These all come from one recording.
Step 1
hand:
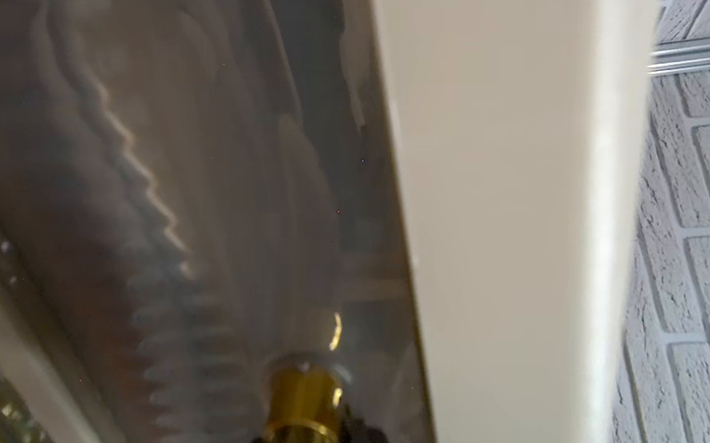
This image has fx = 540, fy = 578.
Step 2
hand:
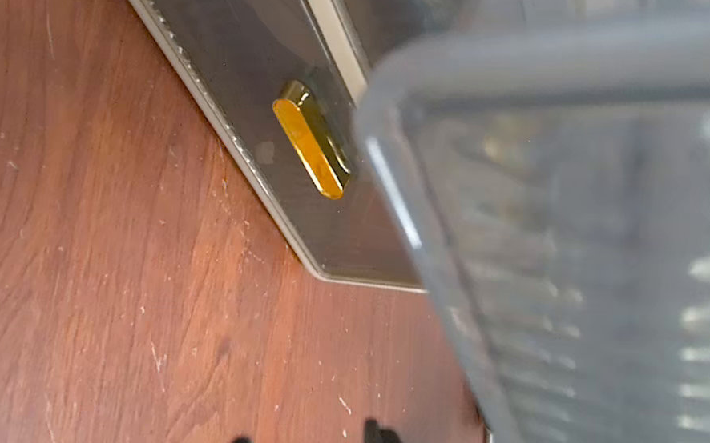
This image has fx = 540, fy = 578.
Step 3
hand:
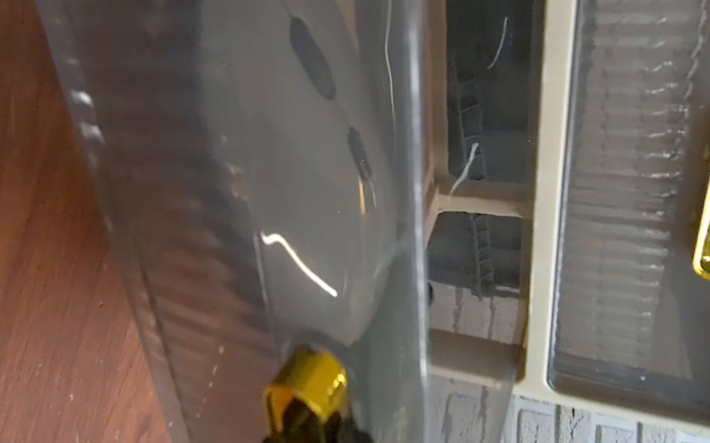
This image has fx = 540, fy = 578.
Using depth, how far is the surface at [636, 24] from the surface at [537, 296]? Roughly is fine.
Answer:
I get 99mm.
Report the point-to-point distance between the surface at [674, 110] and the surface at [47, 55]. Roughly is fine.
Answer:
It's about 199mm.
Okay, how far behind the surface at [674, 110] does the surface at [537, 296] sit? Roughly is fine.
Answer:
I'd say 50mm.
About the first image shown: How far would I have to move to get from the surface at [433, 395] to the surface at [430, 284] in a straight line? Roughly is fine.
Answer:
~22mm
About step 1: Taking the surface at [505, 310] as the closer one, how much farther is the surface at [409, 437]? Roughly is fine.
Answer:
Approximately 24mm.
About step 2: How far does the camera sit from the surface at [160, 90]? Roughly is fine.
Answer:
It's about 209mm away.
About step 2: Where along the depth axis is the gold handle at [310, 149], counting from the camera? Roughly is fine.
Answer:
Somewhere near 203mm.
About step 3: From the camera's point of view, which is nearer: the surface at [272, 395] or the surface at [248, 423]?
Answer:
The nearer one is the surface at [272, 395].
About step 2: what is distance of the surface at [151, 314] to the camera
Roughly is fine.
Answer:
Roughly 213mm from the viewpoint.
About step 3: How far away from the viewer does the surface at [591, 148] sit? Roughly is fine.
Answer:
179mm or so.
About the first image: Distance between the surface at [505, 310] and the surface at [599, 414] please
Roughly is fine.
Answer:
It comes to 28mm.
